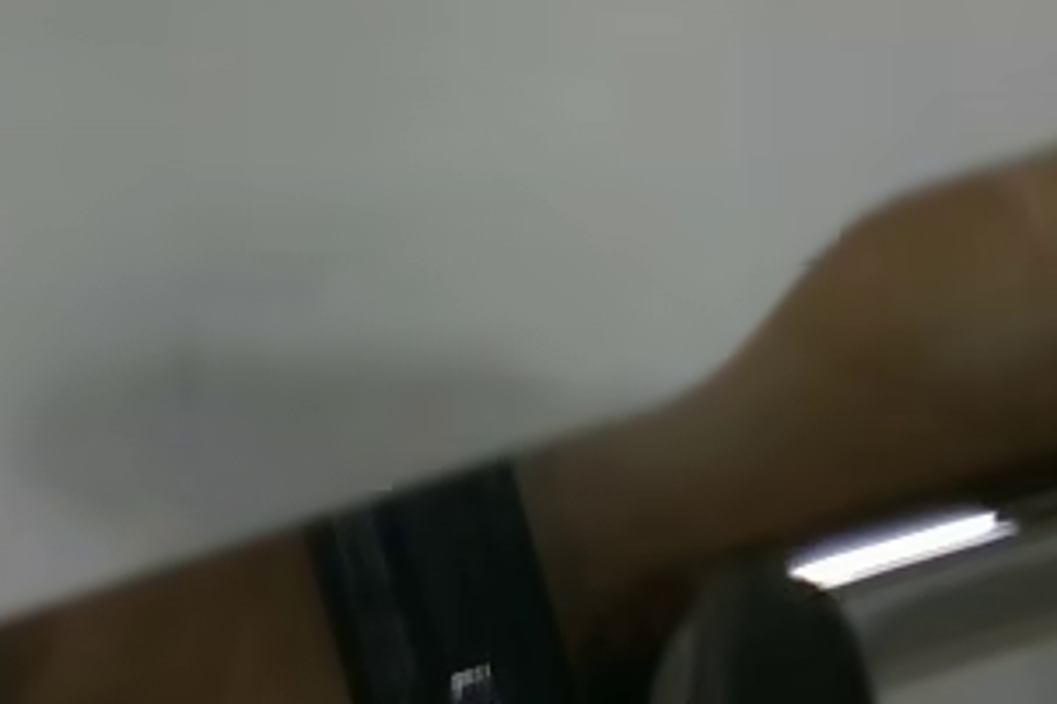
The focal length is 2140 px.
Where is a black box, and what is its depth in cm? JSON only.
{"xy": [446, 614], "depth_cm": 128.5}
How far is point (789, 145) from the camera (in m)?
0.425
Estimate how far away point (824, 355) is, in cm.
138.9
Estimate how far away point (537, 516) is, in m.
1.381
